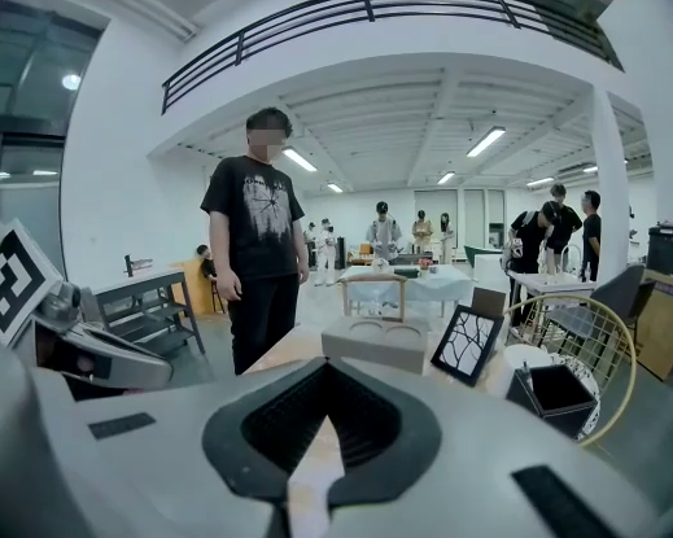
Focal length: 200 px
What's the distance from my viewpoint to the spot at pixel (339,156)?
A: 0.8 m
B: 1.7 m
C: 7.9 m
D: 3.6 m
D: 3.6 m
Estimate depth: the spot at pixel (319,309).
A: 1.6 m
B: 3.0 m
B: 3.0 m
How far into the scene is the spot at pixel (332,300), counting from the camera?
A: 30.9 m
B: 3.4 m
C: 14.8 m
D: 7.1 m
B: 3.4 m
